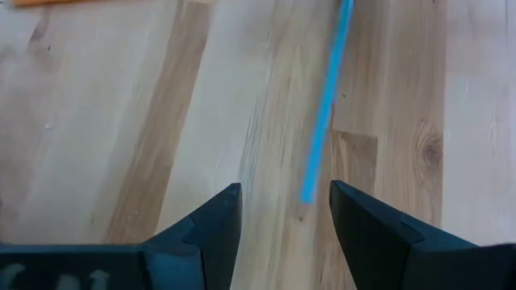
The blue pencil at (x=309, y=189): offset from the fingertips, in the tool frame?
right: 2.1 cm, down: 2.7 cm, forward: 5.1 cm

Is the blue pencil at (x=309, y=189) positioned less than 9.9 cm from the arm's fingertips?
yes

